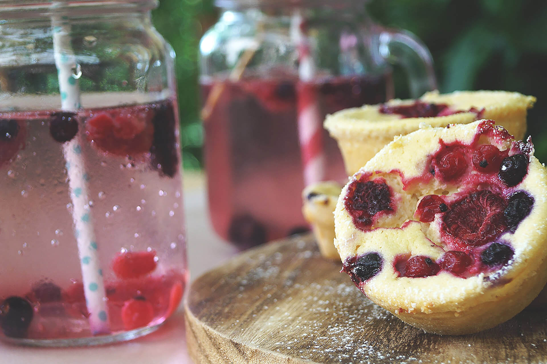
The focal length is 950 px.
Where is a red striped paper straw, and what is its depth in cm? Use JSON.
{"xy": [308, 111], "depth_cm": 40.8}
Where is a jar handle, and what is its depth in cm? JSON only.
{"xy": [409, 59], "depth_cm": 42.8}
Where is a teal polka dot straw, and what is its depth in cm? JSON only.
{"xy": [79, 179], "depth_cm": 33.0}
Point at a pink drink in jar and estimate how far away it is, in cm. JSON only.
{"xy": [270, 150], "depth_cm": 41.4}
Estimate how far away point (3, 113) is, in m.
0.328
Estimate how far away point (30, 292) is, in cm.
33.0
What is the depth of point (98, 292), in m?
0.331
